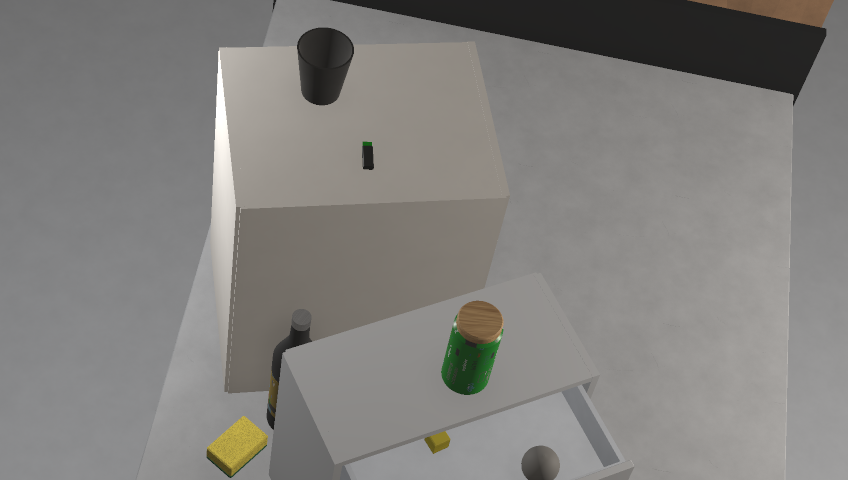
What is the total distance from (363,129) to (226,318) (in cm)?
40.5

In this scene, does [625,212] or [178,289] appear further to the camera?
[178,289]

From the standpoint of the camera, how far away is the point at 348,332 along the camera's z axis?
245.9cm

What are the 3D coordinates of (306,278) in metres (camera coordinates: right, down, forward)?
(-0.181, 0.059, 2.557)

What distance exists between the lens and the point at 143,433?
3773 mm

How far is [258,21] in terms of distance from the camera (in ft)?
15.024

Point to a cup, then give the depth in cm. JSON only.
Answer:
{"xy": [323, 64], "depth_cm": 254.1}

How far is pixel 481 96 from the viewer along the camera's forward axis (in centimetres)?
257.9

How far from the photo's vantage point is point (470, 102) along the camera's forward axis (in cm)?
257.0

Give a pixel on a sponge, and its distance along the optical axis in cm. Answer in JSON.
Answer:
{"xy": [237, 446], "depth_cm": 270.3}

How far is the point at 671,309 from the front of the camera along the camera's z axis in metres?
3.023

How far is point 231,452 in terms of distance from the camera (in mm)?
2695

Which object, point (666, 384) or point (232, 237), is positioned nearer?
point (232, 237)

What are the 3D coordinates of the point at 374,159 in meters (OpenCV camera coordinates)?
(-0.074, -0.120, 2.477)

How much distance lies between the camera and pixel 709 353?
2.976m

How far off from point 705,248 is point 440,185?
0.832m

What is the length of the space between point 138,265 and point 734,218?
5.125 feet

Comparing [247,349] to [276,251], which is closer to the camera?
[276,251]

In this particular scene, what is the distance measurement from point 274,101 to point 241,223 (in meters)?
0.216
